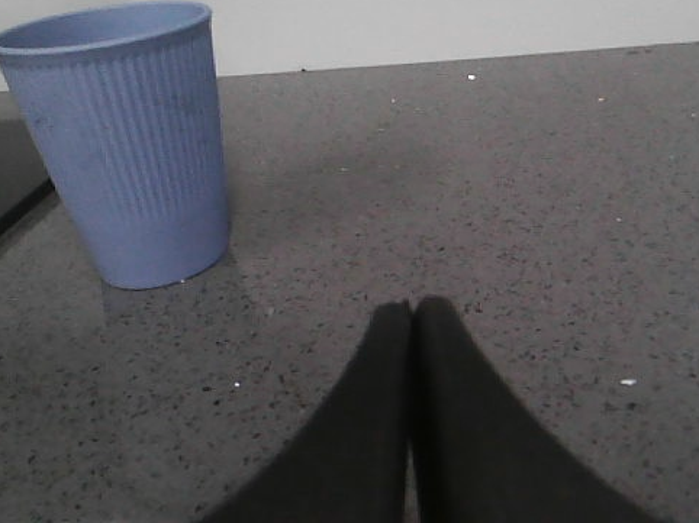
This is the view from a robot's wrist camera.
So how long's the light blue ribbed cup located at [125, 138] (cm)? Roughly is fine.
Probably 12 centimetres.
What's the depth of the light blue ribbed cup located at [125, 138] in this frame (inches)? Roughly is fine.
About 10 inches from the camera.
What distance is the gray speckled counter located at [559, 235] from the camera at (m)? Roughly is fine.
That's 0.31 metres.
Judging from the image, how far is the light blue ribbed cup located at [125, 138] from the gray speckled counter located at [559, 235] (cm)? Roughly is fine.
That's roughly 18 centimetres.
